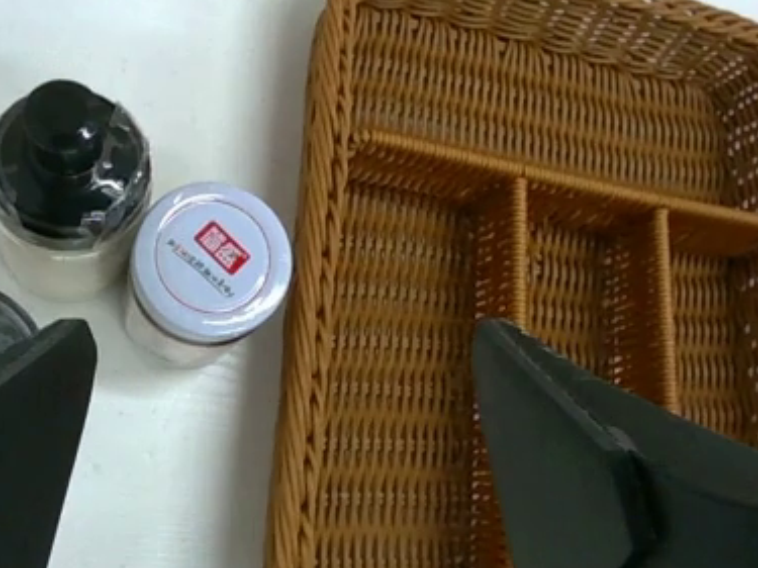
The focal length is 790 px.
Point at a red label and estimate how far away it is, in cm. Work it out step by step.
Pixel: (213, 239)
Endpoints: (203, 227), (241, 265)
Apparent size = √((241 − 203)² + (265 − 227)²) = 54 px
Actual size ≈ 2.1 cm
Depth = focal length × actual size ÷ apparent size = 790 × 2.1 ÷ 54 = 30.7 cm
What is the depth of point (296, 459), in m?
0.322
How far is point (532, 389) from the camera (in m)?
0.111
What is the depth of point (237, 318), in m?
0.297
